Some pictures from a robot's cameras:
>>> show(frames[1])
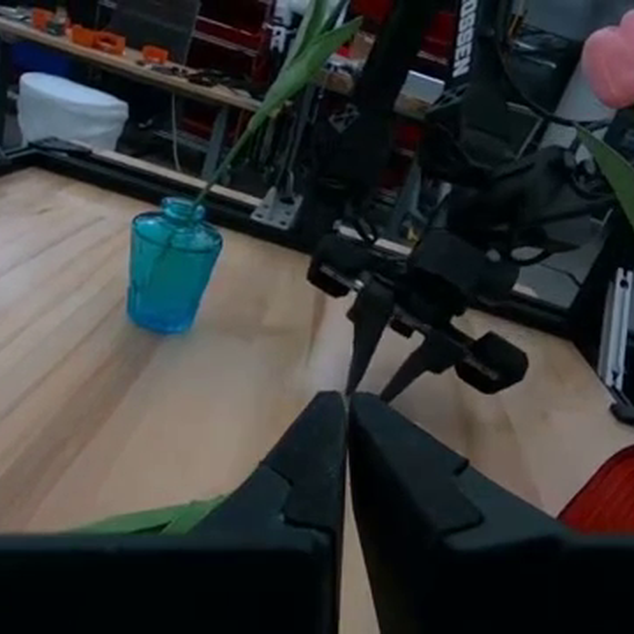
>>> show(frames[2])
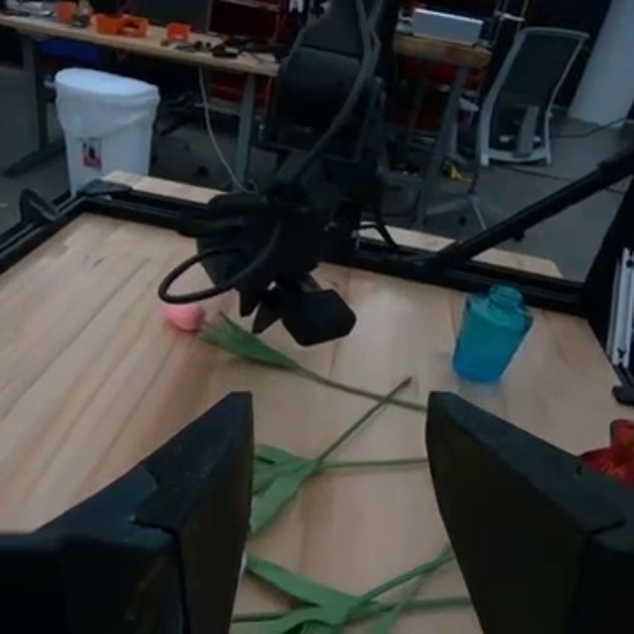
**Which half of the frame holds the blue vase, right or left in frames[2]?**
right

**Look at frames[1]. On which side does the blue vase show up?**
left

